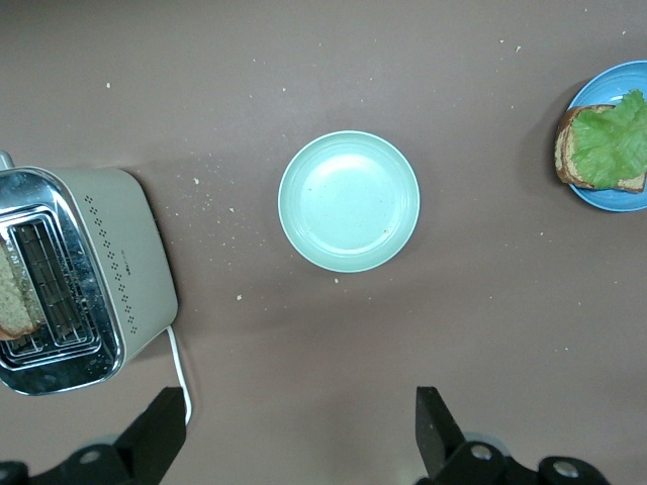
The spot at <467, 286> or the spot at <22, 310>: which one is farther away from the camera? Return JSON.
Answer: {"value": "spot at <467, 286>"}
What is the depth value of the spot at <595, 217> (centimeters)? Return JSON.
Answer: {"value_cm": 56.6}
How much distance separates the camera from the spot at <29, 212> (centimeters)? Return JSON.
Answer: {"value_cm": 39.6}
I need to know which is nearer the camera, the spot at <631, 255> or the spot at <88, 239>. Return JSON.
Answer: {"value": "spot at <88, 239>"}
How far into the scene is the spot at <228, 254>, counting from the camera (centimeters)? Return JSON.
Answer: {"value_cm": 58.7}
